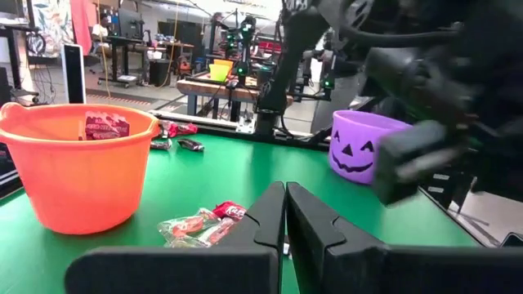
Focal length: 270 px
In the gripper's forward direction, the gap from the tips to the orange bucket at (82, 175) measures 149 millimetres.
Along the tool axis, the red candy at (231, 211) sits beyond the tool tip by 233 millimetres.
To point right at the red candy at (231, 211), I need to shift 57 millimetres to the left and 159 millimetres down.
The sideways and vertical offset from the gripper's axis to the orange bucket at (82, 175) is 197 millimetres to the left and 63 millimetres down.
